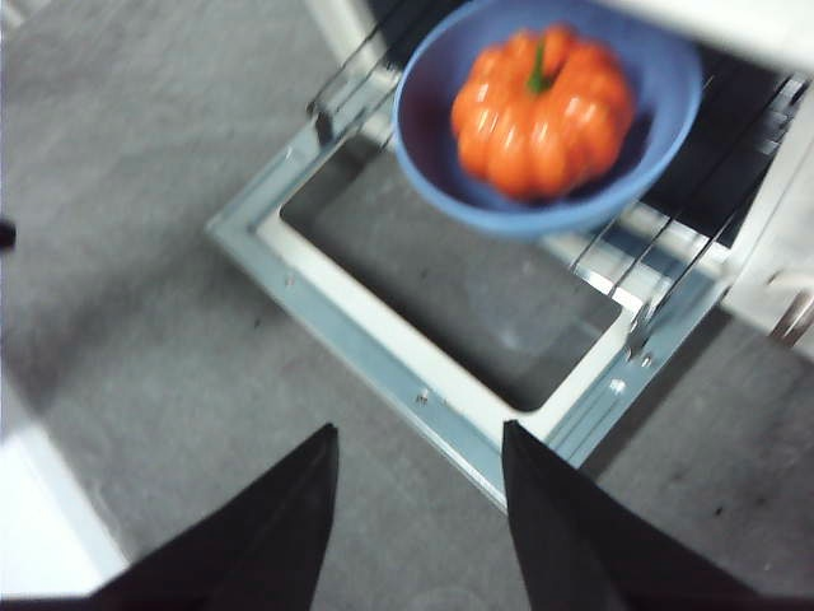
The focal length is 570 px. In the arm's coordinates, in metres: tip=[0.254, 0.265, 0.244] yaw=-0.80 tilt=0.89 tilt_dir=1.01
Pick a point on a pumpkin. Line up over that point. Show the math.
Pumpkin: at (542, 107)
Spot straight below the gripper: (527, 543)
Gap right in the picture ≈ 0.035 m
Gap up in the picture ≈ 0.162 m
Picture right, in the arm's axes = (cos(yaw), sin(yaw)) = (cos(-0.80), sin(-0.80)) = (0.697, -0.717)
Picture up, in the arm's axes = (-sin(yaw), cos(yaw)) = (0.717, 0.697)
Move = gap right * picture right + gap up * picture up = 0.035 * (0.697, -0.717) + 0.162 * (0.717, 0.697) = (0.141, 0.088) m
New position = tip + move = (0.254, 0.265) + (0.141, 0.088) = (0.395, 0.353) m
Distance to move = sqrt(0.141^2 + 0.088^2) = 0.166 m
Lined up already (within 0.02 m)? 0.166 >= 0.02, so no
